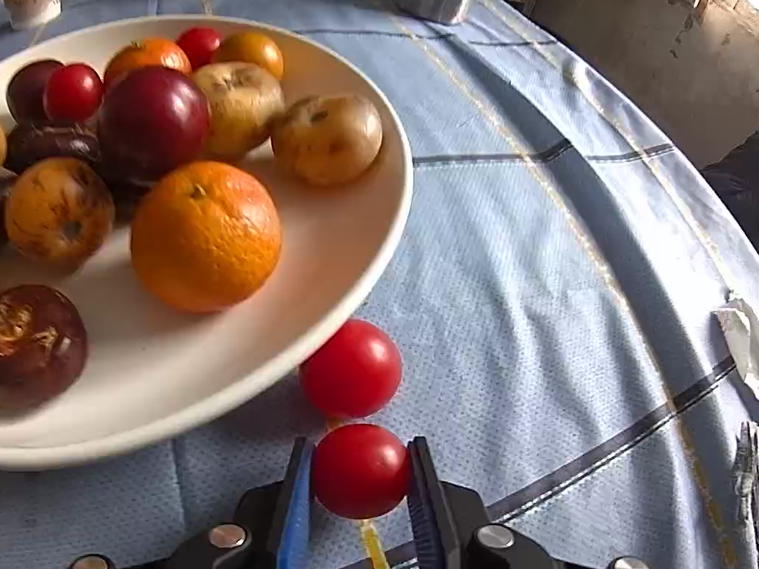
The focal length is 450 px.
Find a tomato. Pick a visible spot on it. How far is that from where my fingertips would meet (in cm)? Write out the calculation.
Where the fingertips would meet: pixel (358, 458), depth ≈ 13.1 cm
Tomato: pixel (359, 461), depth ≈ 10.9 cm
Forward = object depth − fingertip depth = 10.9 − 13.1 = -2.2 cm
Right of the fingertips ≈ 0.0 cm
Down from the fingertips ≈ -0.5 cm
Straight-line distance = √(forward² + right² + down²) = √((-2.2)² + 0.0² + (-0.5)²) = 2.3 cm
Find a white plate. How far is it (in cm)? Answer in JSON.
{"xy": [164, 371], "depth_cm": 12.7}
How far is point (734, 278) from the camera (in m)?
0.23
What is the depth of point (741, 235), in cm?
24.9
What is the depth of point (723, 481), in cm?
15.0
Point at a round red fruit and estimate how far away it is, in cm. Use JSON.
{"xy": [73, 90], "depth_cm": 14.7}
